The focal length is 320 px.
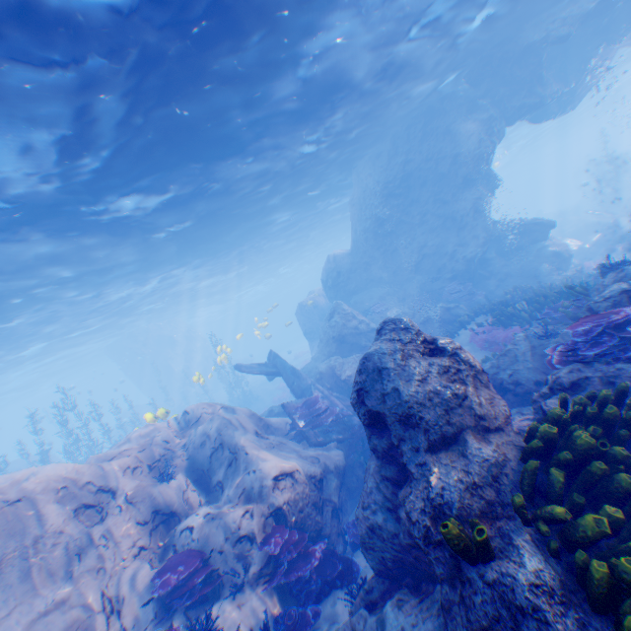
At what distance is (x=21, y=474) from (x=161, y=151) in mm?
10200

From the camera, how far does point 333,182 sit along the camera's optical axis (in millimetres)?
22344

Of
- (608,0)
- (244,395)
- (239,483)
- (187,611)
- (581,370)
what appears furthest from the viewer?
(244,395)

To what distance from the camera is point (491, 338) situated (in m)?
12.0

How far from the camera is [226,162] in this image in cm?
1352

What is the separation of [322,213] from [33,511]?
88.4 feet

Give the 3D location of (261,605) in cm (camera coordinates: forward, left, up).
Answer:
(575, 98, -529)

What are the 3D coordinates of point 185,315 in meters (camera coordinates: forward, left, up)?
(50.91, 20.92, -0.08)

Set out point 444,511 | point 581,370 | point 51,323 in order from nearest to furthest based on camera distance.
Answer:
1. point 444,511
2. point 581,370
3. point 51,323

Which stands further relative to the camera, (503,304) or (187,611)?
(503,304)

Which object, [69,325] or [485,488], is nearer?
[485,488]

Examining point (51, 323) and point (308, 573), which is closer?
point (308, 573)

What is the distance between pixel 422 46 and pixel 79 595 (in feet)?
61.6

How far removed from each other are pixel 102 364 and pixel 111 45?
67.2 metres

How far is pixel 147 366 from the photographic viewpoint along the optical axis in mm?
44938

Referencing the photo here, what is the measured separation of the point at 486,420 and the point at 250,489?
19.4ft

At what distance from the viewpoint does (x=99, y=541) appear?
670 centimetres

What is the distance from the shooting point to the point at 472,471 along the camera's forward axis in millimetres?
3885

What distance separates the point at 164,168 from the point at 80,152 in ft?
9.66

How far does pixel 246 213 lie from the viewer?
800 inches

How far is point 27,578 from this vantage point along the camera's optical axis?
5.91 meters

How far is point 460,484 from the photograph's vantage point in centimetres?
378

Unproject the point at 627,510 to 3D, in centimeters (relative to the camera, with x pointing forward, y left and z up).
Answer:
(334, -330, -206)
